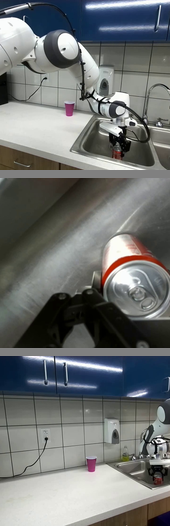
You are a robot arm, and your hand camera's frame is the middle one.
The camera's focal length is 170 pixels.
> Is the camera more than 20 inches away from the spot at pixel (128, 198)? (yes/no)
no
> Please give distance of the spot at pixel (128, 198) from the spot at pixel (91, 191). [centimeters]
about 4.5 centimeters
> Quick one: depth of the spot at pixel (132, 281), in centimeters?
about 13.1 centimeters
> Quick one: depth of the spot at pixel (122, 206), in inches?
about 8.3 inches
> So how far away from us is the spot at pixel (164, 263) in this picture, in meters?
about 0.228 meters
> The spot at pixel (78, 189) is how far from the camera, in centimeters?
about 20.9 centimeters
